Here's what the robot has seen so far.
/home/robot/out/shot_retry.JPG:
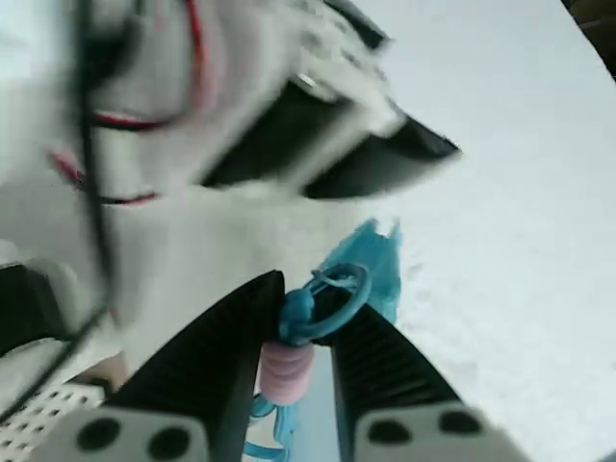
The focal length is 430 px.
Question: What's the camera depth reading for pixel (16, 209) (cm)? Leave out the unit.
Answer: 28.3

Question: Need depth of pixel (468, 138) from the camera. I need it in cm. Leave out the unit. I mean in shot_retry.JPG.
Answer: 38.0

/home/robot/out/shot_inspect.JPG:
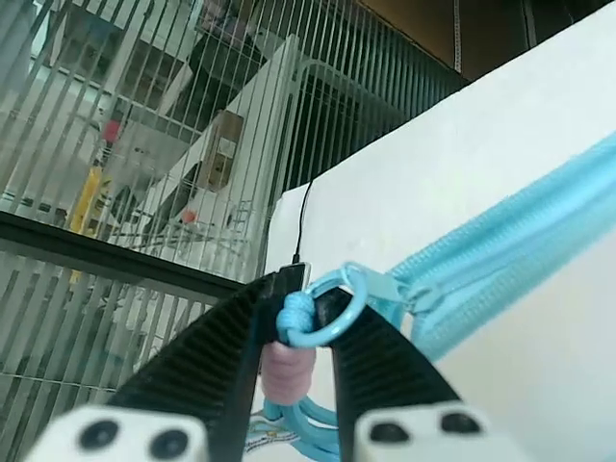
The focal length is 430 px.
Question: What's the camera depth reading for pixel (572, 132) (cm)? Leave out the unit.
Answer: 36.3

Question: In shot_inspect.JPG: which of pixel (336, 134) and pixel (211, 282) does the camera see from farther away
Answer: pixel (336, 134)

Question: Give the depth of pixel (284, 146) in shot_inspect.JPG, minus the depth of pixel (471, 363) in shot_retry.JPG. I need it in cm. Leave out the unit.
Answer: 63.6

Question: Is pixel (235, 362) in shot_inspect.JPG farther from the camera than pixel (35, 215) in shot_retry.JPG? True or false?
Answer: false

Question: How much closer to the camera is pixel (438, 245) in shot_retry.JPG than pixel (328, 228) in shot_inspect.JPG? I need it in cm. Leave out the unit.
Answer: 29.3

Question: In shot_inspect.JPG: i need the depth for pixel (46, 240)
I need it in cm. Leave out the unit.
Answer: 62.1

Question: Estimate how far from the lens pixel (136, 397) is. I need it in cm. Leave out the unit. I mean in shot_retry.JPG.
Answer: 8.5

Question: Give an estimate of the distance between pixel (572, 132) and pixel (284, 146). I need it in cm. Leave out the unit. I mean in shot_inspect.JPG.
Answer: 66.6

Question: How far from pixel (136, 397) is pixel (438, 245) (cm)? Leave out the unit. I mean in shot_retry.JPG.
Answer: 29.0

